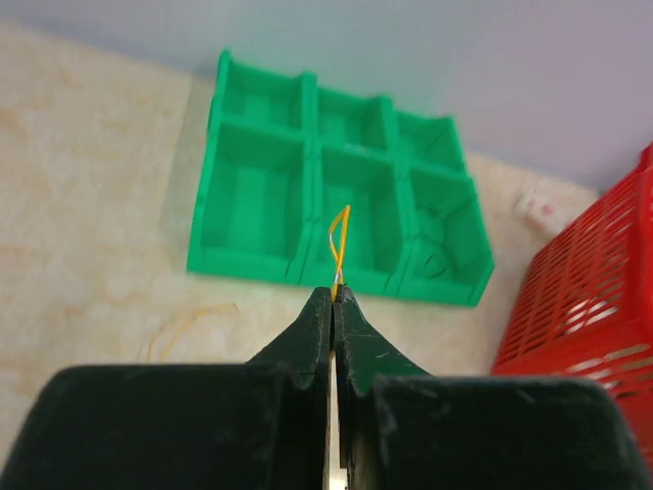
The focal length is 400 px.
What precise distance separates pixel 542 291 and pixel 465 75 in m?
0.347

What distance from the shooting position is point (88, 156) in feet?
1.530

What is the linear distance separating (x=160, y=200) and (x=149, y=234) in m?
0.048

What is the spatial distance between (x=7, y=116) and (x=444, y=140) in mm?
583

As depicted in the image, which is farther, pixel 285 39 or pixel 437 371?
pixel 285 39

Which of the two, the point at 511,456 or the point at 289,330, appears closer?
the point at 511,456

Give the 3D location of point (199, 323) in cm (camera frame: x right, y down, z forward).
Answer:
(-13.8, 8.1, 41.5)

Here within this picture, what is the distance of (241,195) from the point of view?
50.8 cm

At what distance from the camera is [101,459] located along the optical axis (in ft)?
0.098

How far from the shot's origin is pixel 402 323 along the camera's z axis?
503 millimetres

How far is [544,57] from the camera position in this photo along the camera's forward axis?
597mm

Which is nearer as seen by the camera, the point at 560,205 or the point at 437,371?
the point at 437,371

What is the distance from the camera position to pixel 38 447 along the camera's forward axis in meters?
0.030

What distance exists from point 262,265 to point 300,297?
0.068 metres

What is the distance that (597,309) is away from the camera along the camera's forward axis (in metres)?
0.376

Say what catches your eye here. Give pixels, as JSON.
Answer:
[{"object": "yellow strand", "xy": [338, 240]}]

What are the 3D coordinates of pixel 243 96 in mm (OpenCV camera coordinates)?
(-134, -225, 600)

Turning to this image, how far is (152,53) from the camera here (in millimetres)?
573
